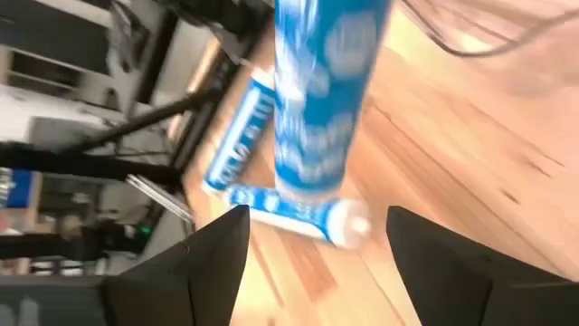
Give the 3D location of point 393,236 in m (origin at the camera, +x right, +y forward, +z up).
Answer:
(0.035, 0.101, -0.025)

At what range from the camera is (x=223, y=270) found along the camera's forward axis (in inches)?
3.06

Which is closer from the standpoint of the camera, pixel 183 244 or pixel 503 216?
pixel 183 244

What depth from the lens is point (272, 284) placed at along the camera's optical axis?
1.311 feet

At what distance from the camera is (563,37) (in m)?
0.214

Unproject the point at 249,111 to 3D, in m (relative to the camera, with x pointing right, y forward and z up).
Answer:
(-0.061, 0.429, 0.078)

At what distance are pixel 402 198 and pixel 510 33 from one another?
0.164 m

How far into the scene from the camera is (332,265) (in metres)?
0.333

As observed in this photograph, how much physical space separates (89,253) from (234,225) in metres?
0.732

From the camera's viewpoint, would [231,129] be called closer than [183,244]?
No

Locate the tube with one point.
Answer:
(324, 100)

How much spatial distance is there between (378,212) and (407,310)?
9.2 cm

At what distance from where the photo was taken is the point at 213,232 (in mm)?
81

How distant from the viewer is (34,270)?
2507 mm

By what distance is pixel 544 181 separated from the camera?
0.210 m

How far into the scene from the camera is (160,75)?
2.862ft

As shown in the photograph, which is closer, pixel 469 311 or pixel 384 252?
pixel 469 311
